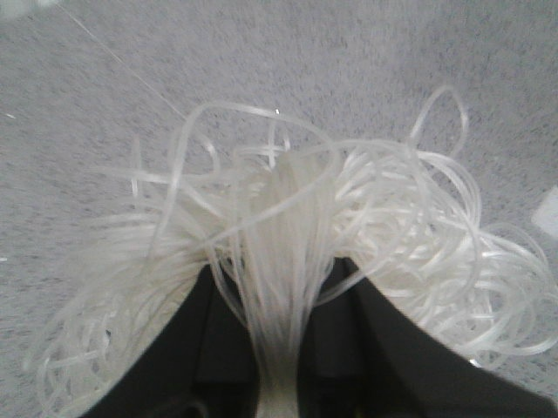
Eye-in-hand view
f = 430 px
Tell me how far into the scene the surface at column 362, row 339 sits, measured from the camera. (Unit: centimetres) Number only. 8.3
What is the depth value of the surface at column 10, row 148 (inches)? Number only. 12.6
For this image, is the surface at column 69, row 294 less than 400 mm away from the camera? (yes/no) Yes
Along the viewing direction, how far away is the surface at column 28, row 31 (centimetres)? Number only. 38.3
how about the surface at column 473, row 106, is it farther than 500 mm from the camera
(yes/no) No
